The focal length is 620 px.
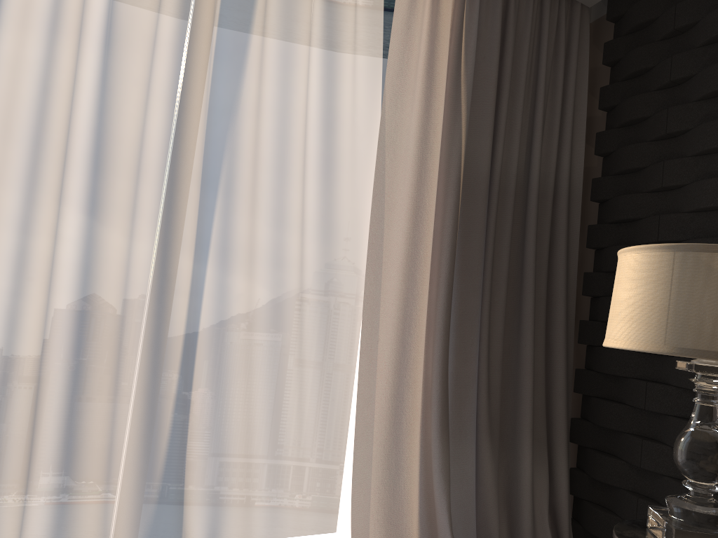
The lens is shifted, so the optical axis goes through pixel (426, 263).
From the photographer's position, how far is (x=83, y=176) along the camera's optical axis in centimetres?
174

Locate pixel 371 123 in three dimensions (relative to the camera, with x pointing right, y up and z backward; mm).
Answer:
(-199, 499, -2211)

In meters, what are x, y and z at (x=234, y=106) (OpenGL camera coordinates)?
(-0.60, 0.49, -1.93)

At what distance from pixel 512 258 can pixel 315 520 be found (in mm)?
1242

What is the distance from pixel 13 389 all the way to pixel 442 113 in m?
1.59

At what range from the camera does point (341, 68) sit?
211cm

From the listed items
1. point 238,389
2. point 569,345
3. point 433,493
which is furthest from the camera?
point 569,345

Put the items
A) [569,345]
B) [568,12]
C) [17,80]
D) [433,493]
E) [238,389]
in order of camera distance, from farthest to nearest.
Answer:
[568,12]
[569,345]
[433,493]
[238,389]
[17,80]

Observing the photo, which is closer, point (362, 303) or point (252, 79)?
point (252, 79)

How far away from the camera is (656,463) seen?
2089 mm

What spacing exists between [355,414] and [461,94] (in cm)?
124

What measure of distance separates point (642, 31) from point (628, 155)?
1.76ft

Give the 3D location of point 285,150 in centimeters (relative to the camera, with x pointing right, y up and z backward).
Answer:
(-46, 37, -201)

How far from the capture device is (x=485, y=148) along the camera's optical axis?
2.39 meters

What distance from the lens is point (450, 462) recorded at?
222 cm

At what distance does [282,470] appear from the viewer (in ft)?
6.54

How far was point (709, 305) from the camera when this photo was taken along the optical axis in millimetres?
1198

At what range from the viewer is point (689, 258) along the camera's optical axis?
1235 millimetres

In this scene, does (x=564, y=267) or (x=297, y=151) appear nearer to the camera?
(x=297, y=151)

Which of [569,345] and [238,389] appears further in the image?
[569,345]

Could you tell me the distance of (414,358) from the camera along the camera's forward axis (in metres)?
2.16

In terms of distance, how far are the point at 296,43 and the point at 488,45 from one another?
806 mm

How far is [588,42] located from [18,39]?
217 centimetres
